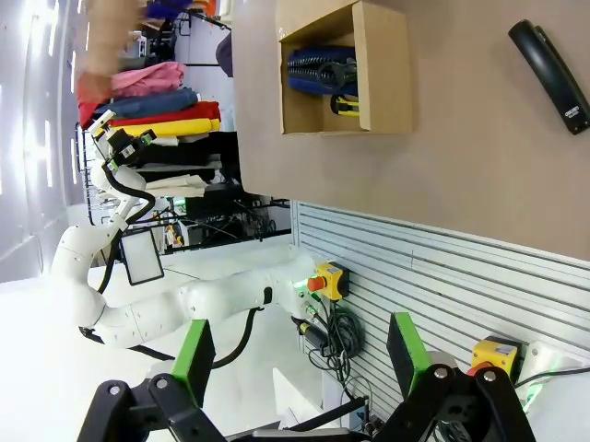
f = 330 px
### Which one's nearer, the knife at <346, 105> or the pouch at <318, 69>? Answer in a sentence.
From the camera's viewpoint, the closer of the knife at <346, 105> and the pouch at <318, 69> is the pouch.

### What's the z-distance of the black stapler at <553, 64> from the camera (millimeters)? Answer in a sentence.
Measured from the camera, the black stapler at <553, 64> is 212 mm away.

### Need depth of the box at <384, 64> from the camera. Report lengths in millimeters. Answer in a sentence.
The box at <384, 64> appears at a camera distance of 387 mm.

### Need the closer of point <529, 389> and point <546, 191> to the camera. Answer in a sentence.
Point <529, 389> and point <546, 191> differ in depth, and the closer of them is point <546, 191>.

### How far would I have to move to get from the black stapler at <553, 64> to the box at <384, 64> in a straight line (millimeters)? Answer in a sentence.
A straight line from the black stapler at <553, 64> to the box at <384, 64> would be 222 mm long.

